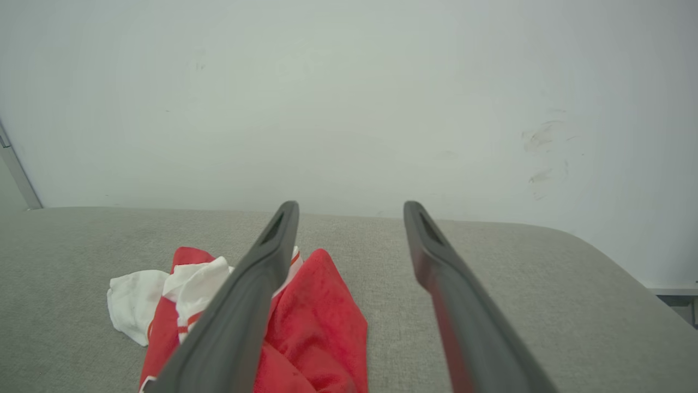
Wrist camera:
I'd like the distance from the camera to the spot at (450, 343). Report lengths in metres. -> Approximately 0.065 metres
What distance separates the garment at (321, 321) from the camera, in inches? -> Approximately 8.8 inches
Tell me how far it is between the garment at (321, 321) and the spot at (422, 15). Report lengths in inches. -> Approximately 21.6 inches
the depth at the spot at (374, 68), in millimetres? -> Approximately 542 millimetres
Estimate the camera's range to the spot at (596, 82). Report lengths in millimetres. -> Approximately 502 millimetres
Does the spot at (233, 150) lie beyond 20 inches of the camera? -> Yes
